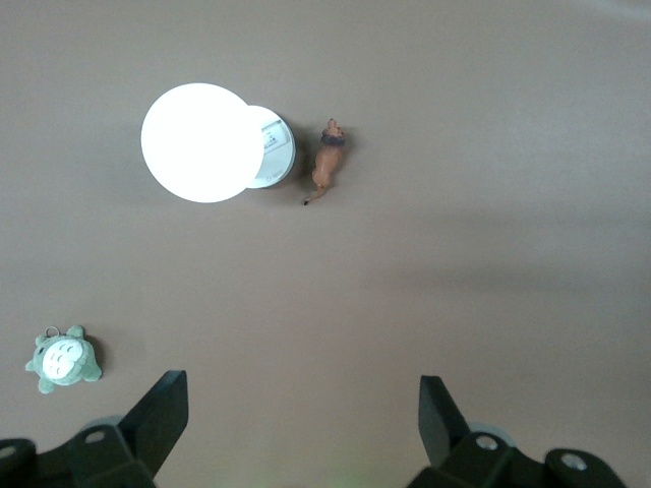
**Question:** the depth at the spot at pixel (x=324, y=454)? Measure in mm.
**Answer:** Estimated at 698 mm.

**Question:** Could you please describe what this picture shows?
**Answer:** The picture shows a plain greyish-beige surface holding a bright white round object attached to a smaller white disc, a small brown animal figurine and a pale green plush toy, with two dark gripper fingers at the lower edge.

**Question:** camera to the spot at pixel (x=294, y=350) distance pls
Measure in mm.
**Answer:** About 663 mm.

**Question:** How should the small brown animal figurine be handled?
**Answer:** It should be grasped gently around the middle of its body, avoiding pressure on its thin tail.

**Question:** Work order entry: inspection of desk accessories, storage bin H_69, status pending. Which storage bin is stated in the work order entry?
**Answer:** The stated storage bin is H_69.

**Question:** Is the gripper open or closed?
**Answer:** The gripper is open.

